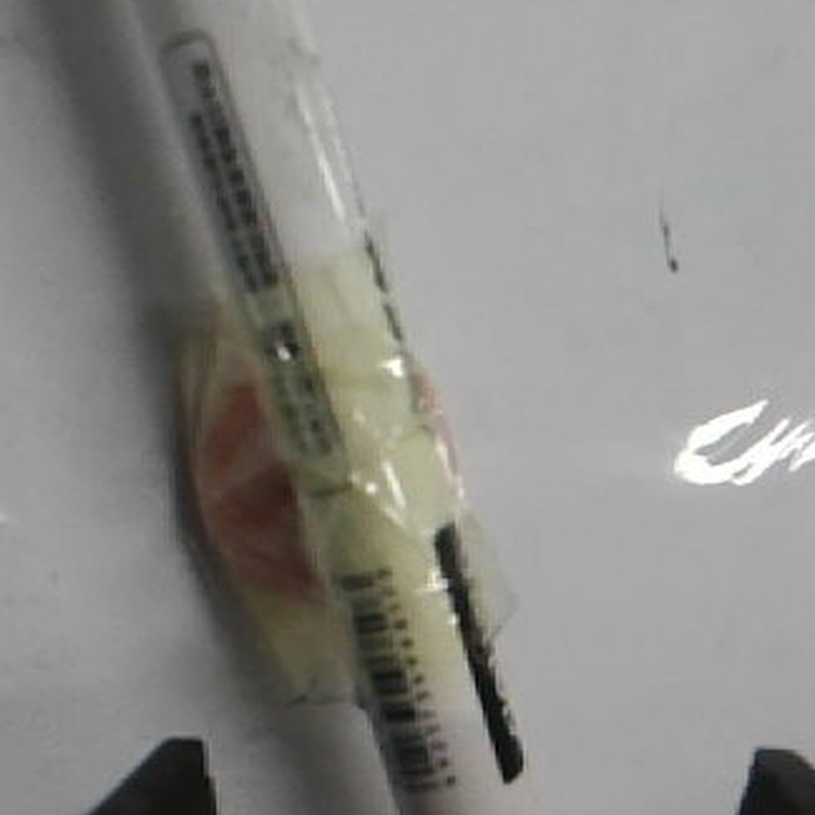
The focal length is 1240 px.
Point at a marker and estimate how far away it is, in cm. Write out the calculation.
Pixel: (300, 290)
Endpoints: (292, 492), (440, 444)
Size in pixels = √((440 − 292)² + (492 − 444)²) = 156 px
Actual size ≈ 1.6 cm
Distance = focal length × actual size ÷ size in pixels = 1240 × 1.6 ÷ 156 = 12.7 cm
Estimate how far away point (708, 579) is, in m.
0.170
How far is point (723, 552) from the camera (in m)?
0.170
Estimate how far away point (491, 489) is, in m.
0.154
